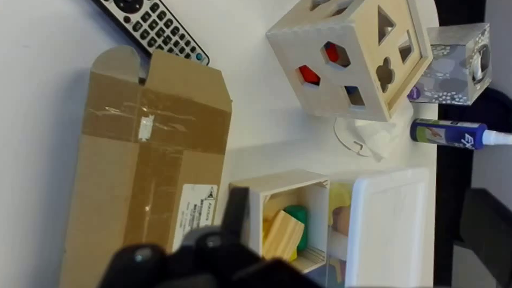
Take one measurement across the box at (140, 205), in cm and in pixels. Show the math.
True size ~ 14.9 cm
Opposite edges: (72, 195), (212, 216)
Apparent size = sqrt((212 - 72)**2 + (216 - 195)**2) = 142 px
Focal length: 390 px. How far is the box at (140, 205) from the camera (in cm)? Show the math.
Distance from the camera = focal length * true size / apparent size = 390 * 14.9 / 142 = 40.9 cm
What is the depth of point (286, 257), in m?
0.560
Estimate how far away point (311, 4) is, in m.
0.538
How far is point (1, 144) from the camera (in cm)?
34.3
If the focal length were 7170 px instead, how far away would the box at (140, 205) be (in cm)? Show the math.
Distance from the camera = focal length * true size / apparent size = 7170 * 14.9 / 142 = 752.3 cm
